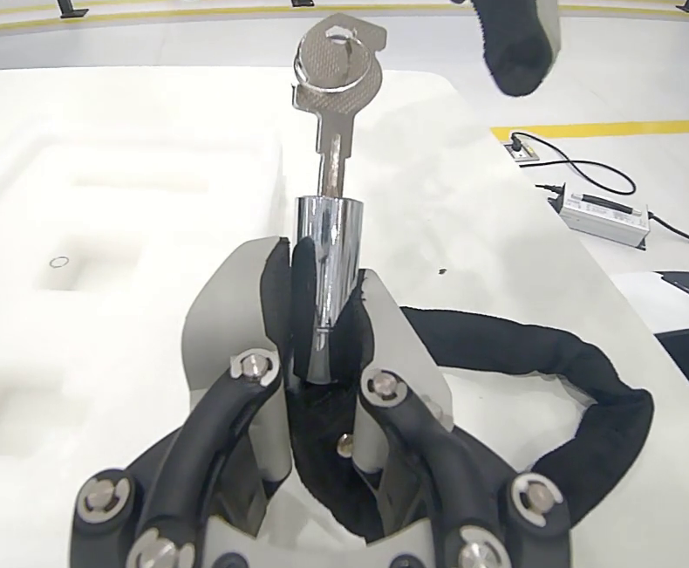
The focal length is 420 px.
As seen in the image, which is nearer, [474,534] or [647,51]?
[474,534]

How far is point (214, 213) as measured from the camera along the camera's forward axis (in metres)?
0.273

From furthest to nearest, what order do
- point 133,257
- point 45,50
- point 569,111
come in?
point 45,50 > point 569,111 > point 133,257

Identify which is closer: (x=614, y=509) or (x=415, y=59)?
(x=614, y=509)

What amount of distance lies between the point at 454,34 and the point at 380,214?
2418mm

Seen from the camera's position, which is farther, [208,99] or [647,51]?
[647,51]

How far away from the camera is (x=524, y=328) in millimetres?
247

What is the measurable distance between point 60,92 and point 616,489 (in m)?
0.597

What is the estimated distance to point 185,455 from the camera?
0.235ft

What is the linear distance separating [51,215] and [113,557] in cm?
26.3

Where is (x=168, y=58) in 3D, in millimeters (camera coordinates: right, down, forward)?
(-851, -1092, 1940)

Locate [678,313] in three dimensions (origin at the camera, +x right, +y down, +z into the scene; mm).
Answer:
(476, 42, 597)

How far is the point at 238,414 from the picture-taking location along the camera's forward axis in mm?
79

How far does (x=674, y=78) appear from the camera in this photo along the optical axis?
6.740 feet

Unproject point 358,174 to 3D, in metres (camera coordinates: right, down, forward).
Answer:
(0.012, -0.099, 0.380)

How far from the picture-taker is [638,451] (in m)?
0.214

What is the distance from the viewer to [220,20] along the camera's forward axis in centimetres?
231.0

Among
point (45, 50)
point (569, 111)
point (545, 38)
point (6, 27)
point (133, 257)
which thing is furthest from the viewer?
point (6, 27)

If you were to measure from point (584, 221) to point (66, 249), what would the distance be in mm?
1333

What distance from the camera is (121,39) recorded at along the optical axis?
2100 mm

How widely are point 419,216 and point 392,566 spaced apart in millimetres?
305

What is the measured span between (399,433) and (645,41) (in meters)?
3.181

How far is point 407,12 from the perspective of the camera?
2.475 m
